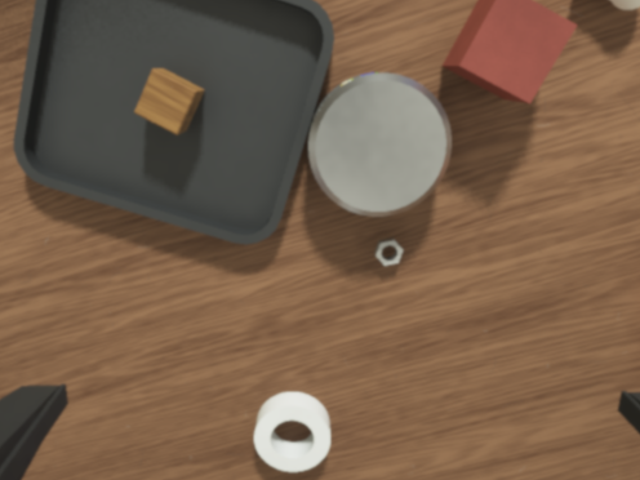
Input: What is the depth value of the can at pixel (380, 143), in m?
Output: 0.350
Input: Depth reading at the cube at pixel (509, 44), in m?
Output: 0.326
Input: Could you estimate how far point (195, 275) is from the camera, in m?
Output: 0.408
